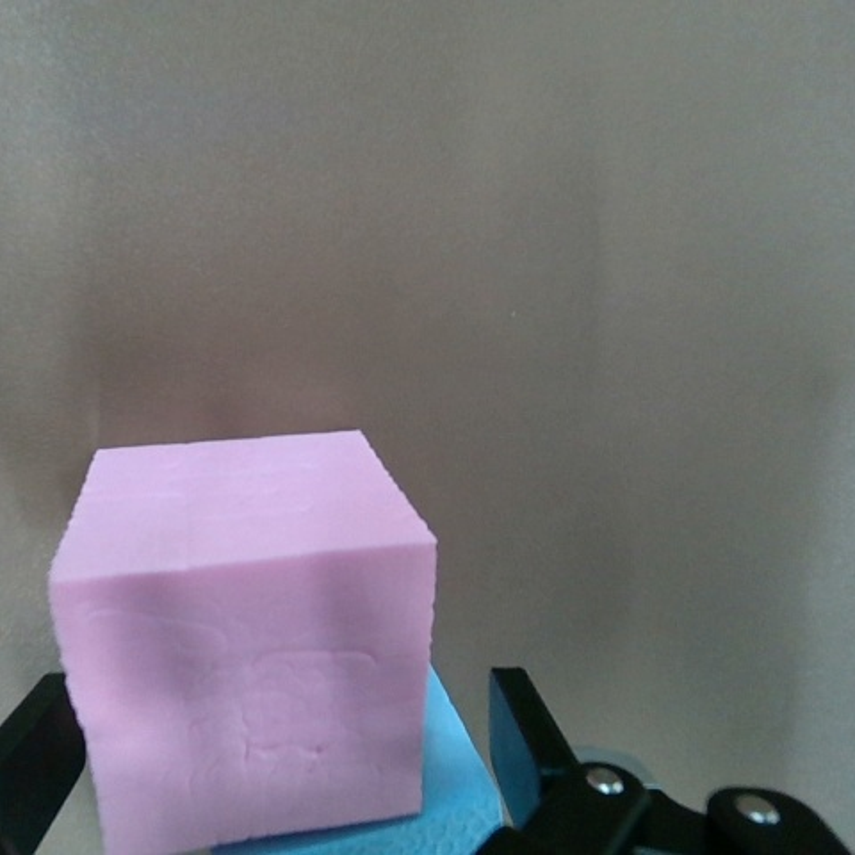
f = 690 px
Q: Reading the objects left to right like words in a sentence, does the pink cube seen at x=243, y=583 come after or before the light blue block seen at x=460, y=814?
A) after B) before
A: B)
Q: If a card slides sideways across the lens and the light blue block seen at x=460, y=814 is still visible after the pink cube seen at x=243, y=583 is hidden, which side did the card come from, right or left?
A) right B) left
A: B)
